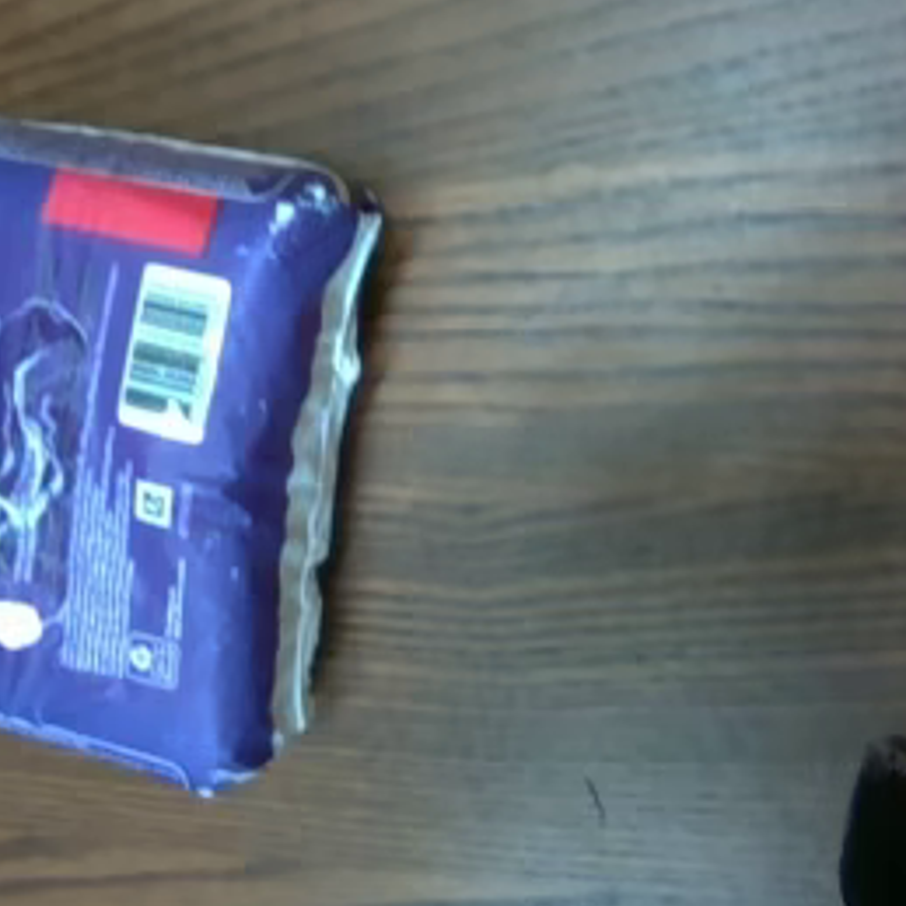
**Question:** If someone accidentally deleted half the image and the barcode vanished, which half went, left or right?
**Answer:** left

**Question:** If arms enter from the left and right edges of the photo and the nearer arm always does the grasp, should the left arm take the barcode?
**Answer:** yes

